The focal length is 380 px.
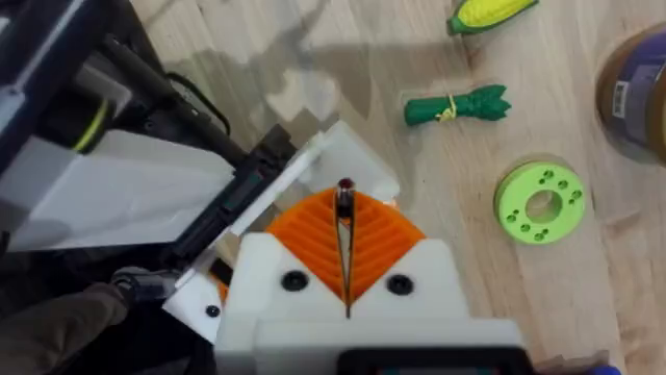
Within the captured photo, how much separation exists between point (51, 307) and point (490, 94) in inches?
55.24

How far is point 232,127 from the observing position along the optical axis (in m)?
0.40

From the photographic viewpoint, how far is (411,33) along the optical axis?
0.37 metres

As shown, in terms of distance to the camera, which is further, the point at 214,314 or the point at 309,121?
the point at 309,121

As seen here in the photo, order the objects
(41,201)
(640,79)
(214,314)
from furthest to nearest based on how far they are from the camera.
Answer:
1. (640,79)
2. (214,314)
3. (41,201)

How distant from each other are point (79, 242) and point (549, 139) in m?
0.41

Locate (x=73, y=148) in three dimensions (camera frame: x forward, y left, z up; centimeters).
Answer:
(11.1, 7.7, 1.0)

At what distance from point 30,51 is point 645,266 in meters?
0.56

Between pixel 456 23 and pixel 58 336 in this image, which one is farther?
pixel 58 336

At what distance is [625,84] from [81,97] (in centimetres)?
39.8

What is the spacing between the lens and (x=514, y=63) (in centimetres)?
37.3

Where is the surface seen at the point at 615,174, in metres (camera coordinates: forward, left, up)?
(0.403, -0.295, 0.007)

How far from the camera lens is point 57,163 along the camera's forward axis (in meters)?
0.13

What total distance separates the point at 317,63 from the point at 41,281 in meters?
1.69

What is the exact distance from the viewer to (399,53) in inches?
14.72

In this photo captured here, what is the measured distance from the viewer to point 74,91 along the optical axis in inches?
4.19

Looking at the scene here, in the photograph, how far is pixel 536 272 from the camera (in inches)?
17.28

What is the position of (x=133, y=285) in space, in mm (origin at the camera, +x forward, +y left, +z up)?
(1398, 748, -385)

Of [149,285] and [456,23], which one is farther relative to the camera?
[149,285]

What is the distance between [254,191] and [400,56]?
234 millimetres

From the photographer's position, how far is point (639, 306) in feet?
1.47

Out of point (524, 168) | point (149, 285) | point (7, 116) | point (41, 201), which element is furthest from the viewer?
point (149, 285)

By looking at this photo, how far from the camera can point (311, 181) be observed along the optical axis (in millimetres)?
222
